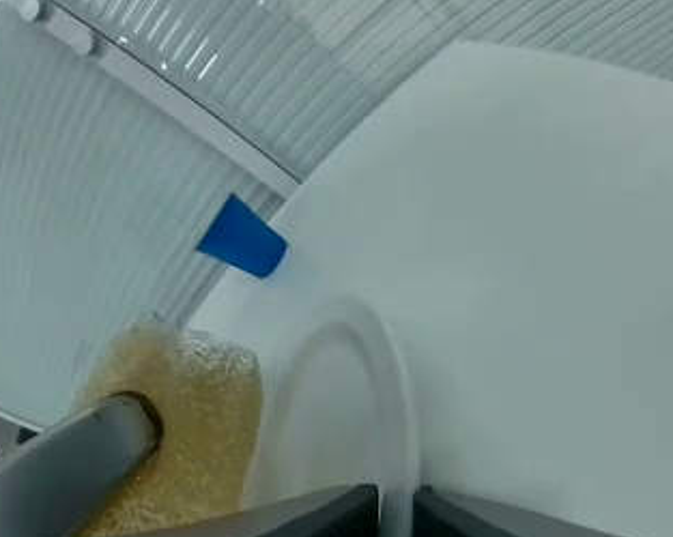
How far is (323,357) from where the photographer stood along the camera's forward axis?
0.157 m

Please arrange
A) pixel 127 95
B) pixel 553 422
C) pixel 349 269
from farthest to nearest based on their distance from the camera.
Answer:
pixel 127 95 → pixel 349 269 → pixel 553 422

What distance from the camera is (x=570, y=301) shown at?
9.2cm

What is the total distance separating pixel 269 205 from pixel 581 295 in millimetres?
472

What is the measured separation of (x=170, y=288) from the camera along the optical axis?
1.910 feet

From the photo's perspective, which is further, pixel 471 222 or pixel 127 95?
pixel 127 95

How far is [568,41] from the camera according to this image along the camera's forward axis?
36.8 cm

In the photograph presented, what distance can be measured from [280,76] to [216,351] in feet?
1.328

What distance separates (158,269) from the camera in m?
0.555

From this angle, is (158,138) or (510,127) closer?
(510,127)

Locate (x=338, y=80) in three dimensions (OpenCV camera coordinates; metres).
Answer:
(-0.004, -0.251, 0.416)

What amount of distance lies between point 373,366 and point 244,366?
0.175 ft

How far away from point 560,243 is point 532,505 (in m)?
0.094

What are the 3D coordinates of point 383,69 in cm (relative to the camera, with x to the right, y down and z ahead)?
(5.5, -26.9, 40.9)

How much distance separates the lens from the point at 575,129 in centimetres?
12.9

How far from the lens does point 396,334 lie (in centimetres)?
14.8

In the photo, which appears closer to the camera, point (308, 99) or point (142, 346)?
point (142, 346)

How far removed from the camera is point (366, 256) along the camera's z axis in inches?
8.17

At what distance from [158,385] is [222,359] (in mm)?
24

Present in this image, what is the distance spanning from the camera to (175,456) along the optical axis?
0.307 ft

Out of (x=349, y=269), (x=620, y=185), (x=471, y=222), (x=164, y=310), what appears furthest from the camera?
(x=164, y=310)

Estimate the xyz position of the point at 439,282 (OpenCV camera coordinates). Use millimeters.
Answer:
(48, 6, 146)

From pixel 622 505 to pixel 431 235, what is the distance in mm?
146
